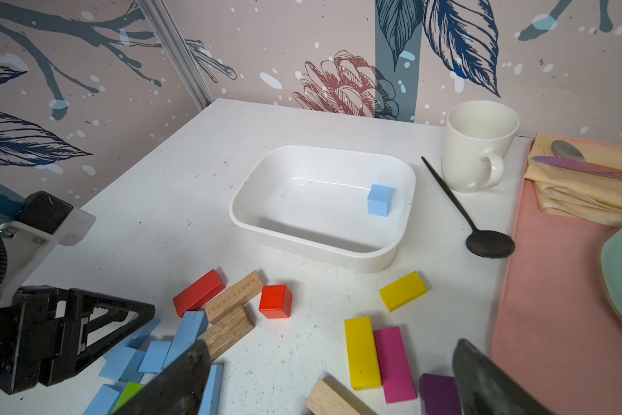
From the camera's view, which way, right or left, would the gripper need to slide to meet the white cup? right
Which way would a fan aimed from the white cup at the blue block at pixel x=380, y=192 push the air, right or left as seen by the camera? left
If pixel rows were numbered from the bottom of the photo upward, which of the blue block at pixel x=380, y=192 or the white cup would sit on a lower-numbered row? the blue block
